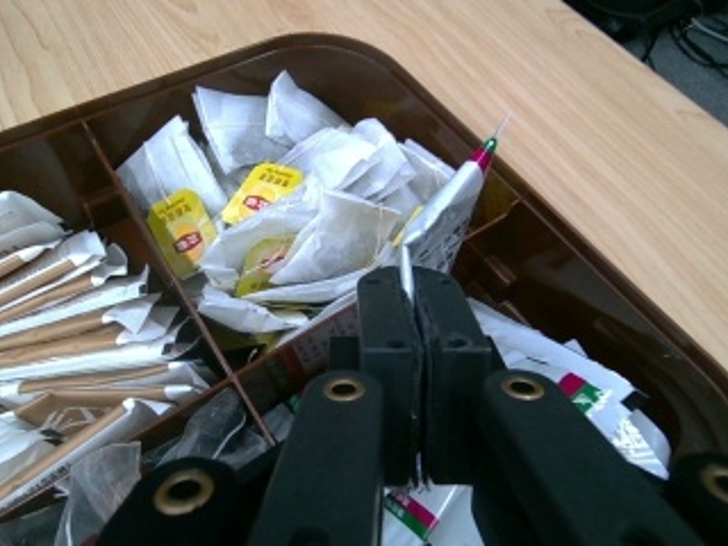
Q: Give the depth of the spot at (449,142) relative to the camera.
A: Approx. 8.3 in.
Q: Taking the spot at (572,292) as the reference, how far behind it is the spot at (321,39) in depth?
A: Approx. 1.5 in.
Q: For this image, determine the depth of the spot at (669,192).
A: Approx. 11.1 in.
